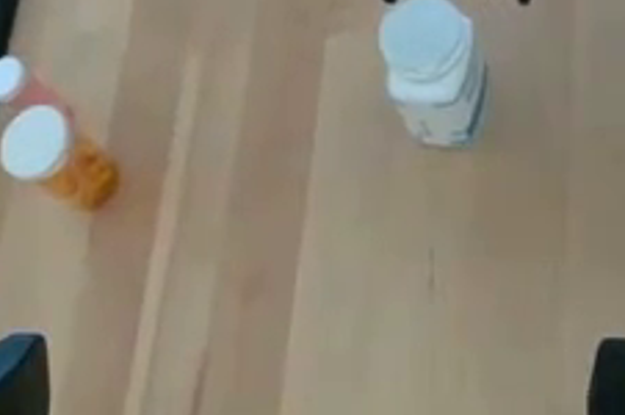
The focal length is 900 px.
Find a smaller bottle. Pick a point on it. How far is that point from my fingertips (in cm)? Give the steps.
Where the fingertips would meet: at (320, 392), depth: about 11.0 cm
Smaller bottle: at (48, 153), depth: about 51.0 cm
Ahead = object depth - fingertip depth = 51.0 - 11.0 = 40.0 cm
Right of the fingertips: about -11.8 cm
Down from the fingertips: about -6.6 cm
Straight-line distance = sqrt(ahead^2 + right^2 + down^2) = sqrt(40.0^2 + (-11.8)^2 + (-6.6)^2) = 42.2 cm
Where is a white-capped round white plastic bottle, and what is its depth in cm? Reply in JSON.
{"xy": [435, 65], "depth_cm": 41.8}
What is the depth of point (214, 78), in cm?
56.2
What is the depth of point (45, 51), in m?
0.625
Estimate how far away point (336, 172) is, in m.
0.508
